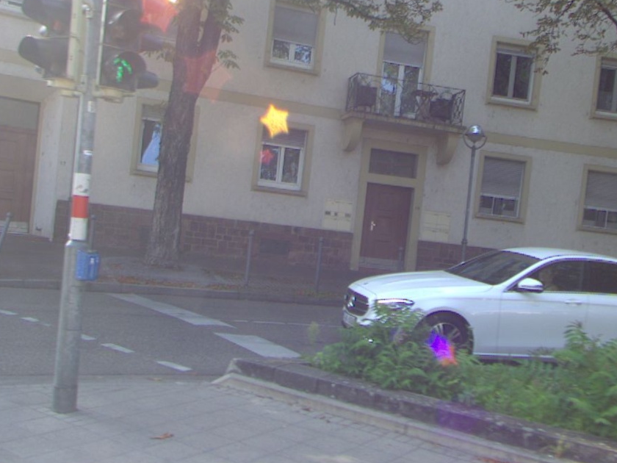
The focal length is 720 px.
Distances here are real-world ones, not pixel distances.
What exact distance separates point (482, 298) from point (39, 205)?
1230cm

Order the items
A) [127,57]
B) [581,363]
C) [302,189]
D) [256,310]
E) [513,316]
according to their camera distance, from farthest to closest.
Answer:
[302,189] → [256,310] → [513,316] → [581,363] → [127,57]

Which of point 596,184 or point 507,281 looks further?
point 596,184

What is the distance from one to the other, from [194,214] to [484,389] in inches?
526

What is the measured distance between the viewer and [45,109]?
56.3 feet

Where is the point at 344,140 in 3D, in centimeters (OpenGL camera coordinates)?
(94, 231, -1911)

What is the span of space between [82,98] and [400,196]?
15225 mm

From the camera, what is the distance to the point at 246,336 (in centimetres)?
866

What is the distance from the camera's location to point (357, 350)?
6225mm

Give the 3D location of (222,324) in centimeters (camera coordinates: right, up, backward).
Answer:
(-112, -116, -944)

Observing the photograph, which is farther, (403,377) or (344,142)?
(344,142)

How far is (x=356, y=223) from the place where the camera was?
1925 cm

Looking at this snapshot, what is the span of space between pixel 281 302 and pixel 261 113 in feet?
22.3

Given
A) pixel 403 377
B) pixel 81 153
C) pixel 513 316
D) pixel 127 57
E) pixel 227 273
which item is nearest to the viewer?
pixel 127 57

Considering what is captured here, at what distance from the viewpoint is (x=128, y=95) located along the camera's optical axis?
529 centimetres

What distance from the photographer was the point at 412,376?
19.1 feet

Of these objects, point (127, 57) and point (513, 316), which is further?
point (513, 316)

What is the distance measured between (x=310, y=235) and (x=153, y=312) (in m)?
9.36

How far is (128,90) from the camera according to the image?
5.04 m

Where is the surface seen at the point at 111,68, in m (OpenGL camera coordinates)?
(-1.30, 1.03, -4.84)

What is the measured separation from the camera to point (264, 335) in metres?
8.98

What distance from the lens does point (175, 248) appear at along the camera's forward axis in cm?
1450

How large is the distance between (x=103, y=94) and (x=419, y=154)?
49.7 feet
